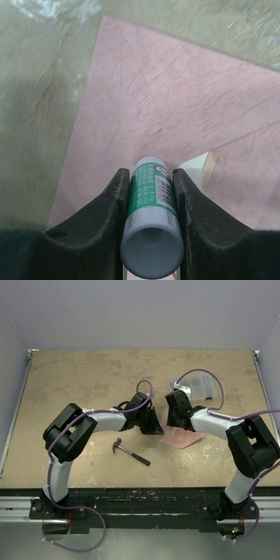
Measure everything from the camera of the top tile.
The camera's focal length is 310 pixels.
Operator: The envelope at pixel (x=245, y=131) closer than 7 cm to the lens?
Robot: No.
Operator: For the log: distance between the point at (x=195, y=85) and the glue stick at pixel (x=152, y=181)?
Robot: Somewhere around 5.6 cm.
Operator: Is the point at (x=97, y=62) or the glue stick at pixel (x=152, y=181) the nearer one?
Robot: That would be the glue stick at pixel (x=152, y=181).
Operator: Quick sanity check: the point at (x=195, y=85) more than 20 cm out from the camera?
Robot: No.
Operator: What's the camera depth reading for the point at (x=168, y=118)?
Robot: I'd estimate 15.7 cm.
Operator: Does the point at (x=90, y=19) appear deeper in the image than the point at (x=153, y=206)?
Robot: Yes.
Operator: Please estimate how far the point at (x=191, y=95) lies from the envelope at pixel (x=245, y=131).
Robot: It comes to 3.3 cm.
